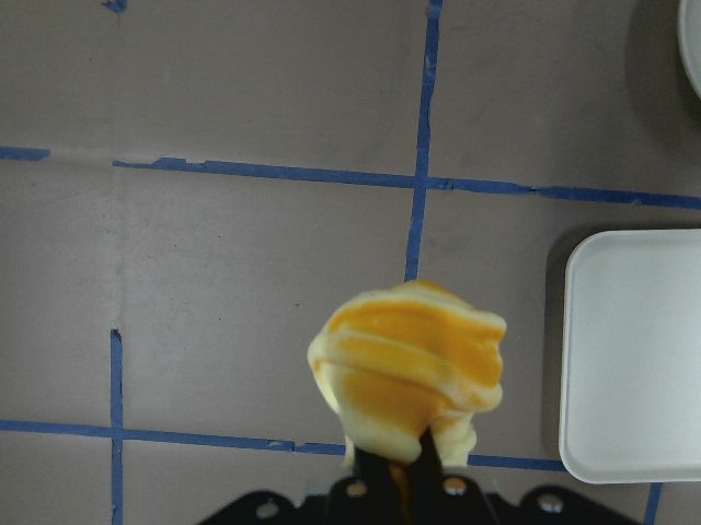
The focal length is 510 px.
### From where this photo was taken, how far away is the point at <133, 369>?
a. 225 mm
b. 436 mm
b

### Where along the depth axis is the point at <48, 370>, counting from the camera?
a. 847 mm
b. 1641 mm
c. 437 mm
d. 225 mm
c

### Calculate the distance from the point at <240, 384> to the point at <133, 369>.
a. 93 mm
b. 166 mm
a

